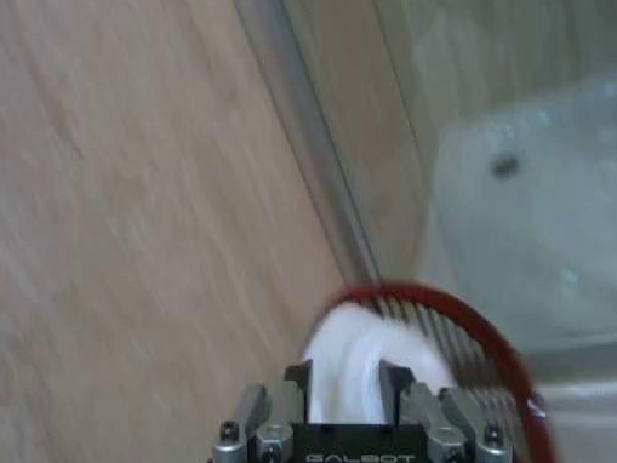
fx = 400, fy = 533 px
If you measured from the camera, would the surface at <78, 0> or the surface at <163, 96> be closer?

surface at <78, 0>

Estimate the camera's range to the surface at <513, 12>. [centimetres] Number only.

39.4

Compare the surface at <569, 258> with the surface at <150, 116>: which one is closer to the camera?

surface at <150, 116>

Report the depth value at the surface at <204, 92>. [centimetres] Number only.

38.5

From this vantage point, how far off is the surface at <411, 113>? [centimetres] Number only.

47.3

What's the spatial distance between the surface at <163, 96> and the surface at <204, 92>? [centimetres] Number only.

4.9

